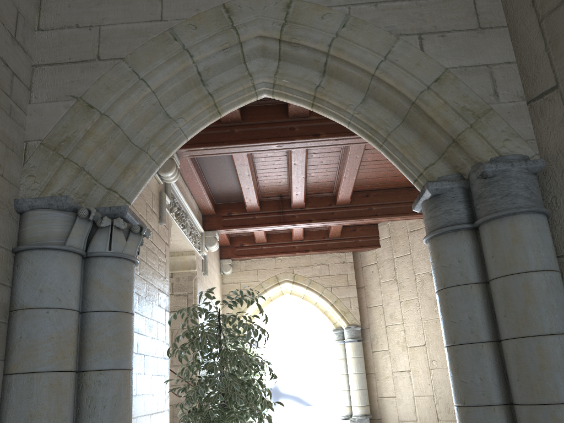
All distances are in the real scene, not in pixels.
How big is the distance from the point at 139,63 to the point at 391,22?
1.14 meters

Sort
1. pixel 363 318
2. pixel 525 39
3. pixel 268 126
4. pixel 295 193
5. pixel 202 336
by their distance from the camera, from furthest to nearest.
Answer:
pixel 363 318 > pixel 295 193 > pixel 268 126 > pixel 202 336 > pixel 525 39

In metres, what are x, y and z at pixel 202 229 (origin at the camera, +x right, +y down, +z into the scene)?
(-0.98, -0.06, 6.08)

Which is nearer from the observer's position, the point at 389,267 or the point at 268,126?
the point at 268,126

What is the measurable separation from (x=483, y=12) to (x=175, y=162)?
2749mm

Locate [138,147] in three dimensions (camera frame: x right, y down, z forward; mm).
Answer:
(-653, -395, 2220)

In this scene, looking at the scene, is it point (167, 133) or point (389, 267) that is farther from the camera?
point (389, 267)

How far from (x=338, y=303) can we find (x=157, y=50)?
5.95 m

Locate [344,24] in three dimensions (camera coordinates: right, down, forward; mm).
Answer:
(281, -943, 2193)

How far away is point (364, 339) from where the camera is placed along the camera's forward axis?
7678 mm

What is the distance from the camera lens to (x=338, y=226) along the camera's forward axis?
723cm

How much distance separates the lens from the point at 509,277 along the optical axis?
6.04ft

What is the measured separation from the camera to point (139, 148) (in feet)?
7.28

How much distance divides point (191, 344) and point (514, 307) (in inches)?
87.6

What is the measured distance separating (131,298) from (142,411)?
159 cm

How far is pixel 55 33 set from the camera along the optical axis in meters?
2.22

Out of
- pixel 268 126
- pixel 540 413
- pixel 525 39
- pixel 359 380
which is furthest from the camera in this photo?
pixel 359 380

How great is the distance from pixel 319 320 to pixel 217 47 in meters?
7.71

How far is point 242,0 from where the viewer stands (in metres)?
2.25

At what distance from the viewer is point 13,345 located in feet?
5.87

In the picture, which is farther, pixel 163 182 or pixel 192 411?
pixel 163 182

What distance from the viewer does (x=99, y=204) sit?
7.02 ft

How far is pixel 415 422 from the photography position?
22.5 ft
